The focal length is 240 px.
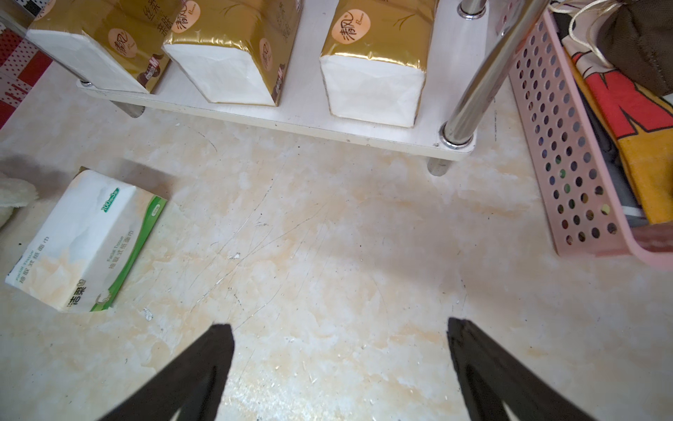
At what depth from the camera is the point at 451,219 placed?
273 millimetres

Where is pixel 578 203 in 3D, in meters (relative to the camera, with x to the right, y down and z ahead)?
(0.222, -0.003, 0.217)

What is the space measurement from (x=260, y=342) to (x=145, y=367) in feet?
0.437

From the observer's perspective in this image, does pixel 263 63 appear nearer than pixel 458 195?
Yes

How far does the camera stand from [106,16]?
235 mm

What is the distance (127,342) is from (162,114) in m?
0.300

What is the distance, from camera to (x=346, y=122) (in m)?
0.249

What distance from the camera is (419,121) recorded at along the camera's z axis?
0.787 ft

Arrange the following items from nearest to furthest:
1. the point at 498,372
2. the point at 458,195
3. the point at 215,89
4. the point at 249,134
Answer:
the point at 498,372
the point at 215,89
the point at 458,195
the point at 249,134

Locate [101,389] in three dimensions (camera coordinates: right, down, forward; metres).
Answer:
(-0.260, 0.186, 0.258)

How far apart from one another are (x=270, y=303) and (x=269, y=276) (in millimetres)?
28

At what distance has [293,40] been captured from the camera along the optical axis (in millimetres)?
285

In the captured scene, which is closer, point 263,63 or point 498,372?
point 498,372

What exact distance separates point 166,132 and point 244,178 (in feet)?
0.516

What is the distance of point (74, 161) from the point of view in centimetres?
36.1

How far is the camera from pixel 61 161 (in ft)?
1.194

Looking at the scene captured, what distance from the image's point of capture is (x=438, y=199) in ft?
0.923

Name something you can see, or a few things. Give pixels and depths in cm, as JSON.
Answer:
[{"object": "gold packs", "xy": [371, 54], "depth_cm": 17.7}]
